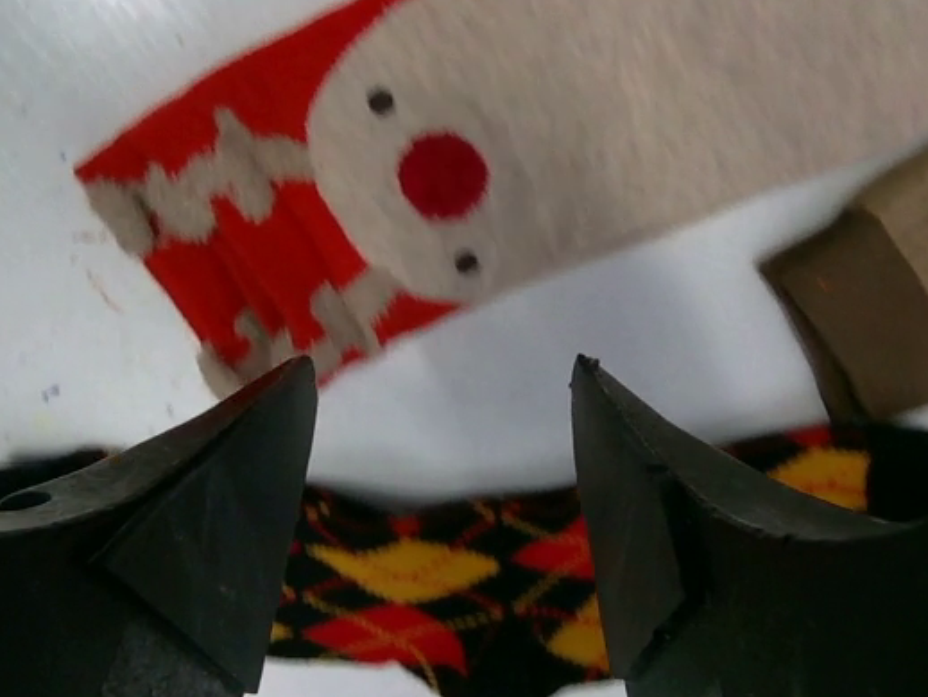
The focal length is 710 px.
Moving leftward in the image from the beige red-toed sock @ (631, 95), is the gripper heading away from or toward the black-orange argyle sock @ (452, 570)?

toward

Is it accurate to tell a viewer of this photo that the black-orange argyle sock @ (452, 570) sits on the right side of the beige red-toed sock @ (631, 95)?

no

